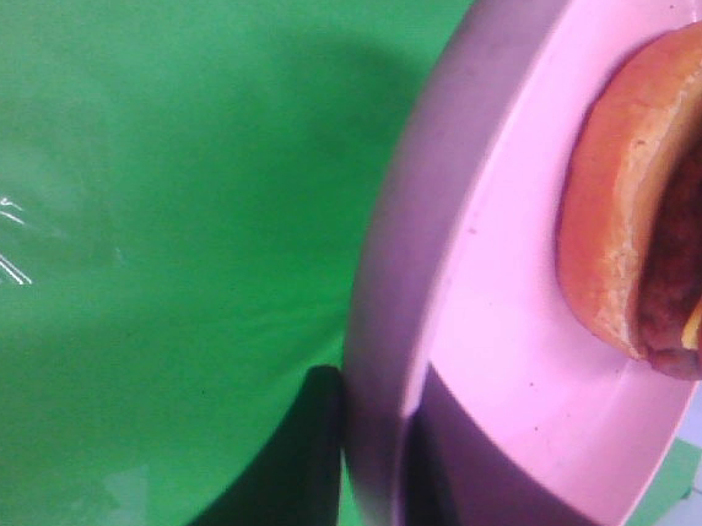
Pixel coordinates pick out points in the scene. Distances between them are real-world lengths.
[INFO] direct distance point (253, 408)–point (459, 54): 22.3 centimeters.
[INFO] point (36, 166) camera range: 19.1 centimeters.
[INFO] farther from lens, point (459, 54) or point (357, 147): Point (357, 147).
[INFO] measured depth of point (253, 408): 28.2 centimeters.
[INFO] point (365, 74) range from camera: 26.8 centimeters.
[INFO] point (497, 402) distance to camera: 16.2 centimeters.
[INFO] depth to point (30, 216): 19.4 centimeters.
